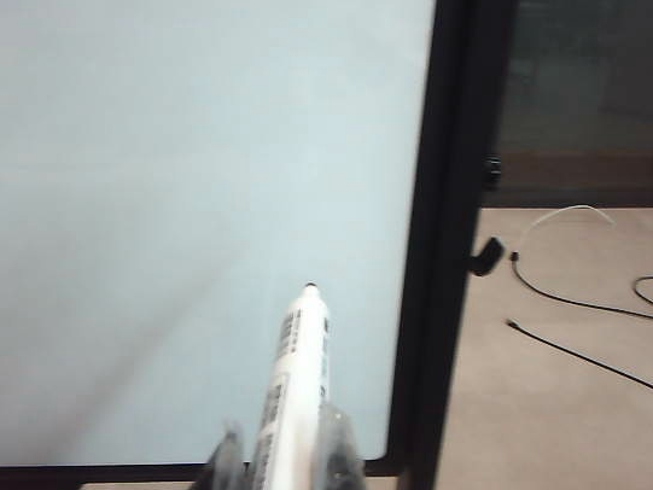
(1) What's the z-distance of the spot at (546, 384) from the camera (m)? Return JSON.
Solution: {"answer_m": 1.442}
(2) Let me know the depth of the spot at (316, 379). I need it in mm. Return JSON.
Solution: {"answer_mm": 122}
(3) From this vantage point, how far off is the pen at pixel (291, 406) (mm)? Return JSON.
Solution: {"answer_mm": 111}
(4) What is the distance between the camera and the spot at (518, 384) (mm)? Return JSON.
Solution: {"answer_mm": 1441}
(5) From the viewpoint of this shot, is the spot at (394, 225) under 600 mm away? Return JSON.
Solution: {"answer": true}
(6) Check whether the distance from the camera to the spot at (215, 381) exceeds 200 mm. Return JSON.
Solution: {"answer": true}
